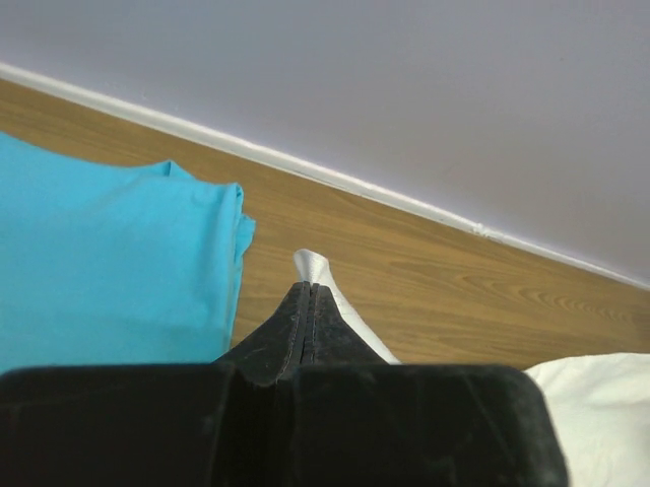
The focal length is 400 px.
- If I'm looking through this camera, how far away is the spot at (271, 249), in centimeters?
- Approximately 34.2 centimeters.
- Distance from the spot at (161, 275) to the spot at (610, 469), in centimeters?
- It comes to 48.2 centimeters.
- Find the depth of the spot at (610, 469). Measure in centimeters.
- Around 41.2 centimeters.
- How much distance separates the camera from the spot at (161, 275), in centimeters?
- Close to 27.1 centimeters.
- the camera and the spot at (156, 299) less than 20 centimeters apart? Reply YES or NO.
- NO
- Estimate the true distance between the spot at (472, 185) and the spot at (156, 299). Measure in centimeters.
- Close to 34.6 centimeters.
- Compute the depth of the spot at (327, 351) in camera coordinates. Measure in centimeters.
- The camera is 8.5 centimeters from the spot at (327, 351).
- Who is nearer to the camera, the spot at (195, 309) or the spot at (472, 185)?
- The spot at (195, 309) is nearer the lens.
